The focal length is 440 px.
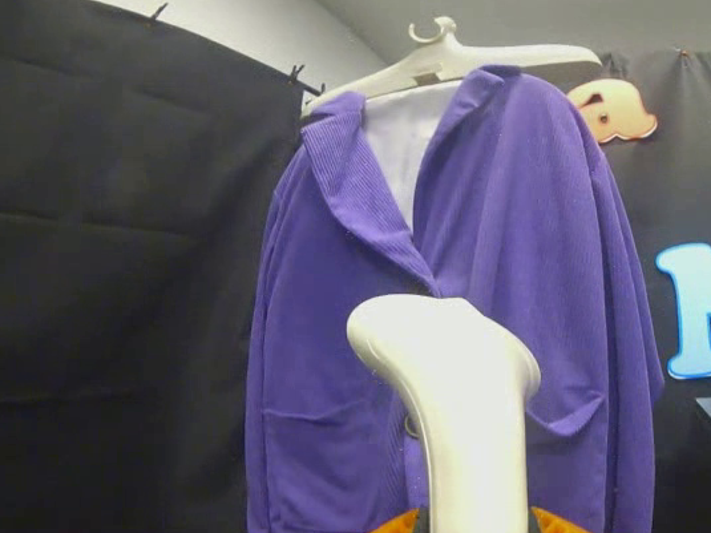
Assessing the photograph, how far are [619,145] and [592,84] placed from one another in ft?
0.848

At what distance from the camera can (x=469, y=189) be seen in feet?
1.202

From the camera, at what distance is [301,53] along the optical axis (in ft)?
7.366

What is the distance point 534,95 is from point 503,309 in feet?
0.827

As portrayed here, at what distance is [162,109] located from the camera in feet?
3.151

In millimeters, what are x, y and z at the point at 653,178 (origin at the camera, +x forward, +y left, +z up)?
(774, -625, 247)

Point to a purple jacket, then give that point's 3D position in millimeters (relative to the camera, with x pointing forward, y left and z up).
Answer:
[517,265], at (322, -125, 3)

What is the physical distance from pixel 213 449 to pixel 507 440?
0.951 metres

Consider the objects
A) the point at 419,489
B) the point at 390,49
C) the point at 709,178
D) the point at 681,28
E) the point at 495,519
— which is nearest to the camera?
the point at 495,519

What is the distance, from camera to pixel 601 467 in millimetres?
248

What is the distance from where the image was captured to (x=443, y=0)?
2.260 m

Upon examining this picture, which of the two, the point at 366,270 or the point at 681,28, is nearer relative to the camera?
the point at 366,270

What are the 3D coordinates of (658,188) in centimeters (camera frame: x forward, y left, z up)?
(76.0, -62.8, 22.0)

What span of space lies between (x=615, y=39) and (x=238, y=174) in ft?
8.714

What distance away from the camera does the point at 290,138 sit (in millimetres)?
1342

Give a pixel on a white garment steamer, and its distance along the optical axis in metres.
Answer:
[464,467], 0.114 metres

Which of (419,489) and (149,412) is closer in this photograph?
(419,489)

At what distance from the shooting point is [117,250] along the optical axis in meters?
0.830

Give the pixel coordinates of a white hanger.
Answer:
(444, 60)

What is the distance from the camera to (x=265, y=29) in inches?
78.67
